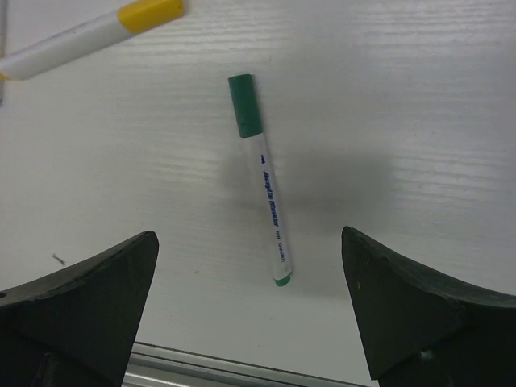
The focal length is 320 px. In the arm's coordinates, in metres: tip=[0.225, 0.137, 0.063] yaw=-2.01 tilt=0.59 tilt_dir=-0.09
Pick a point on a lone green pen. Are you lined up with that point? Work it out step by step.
Lone green pen: at (268, 197)
Where the gripper would land: (267, 205)
Error right in the image ≈ 0.001 m
Error up in the image ≈ 0.004 m
Image right, in the arm's axes = (cos(yaw), sin(yaw)) = (cos(-2.01), sin(-2.01)) = (-0.425, -0.905)
Image up, in the arm's axes = (-sin(yaw), cos(yaw)) = (0.905, -0.425)
Move = error right × image right + error up × image up = 0.001 × (-0.425, -0.905) + 0.004 × (0.905, -0.425) = (0.003, -0.003) m
Goal = tip + move = (0.225, 0.137) + (0.003, -0.003) = (0.228, 0.134) m
Distance to move = √(0.003² + (-0.003)²) = 0.004 m
Lined up (within 0.02 m)? 0.004 < 0.02, so yes
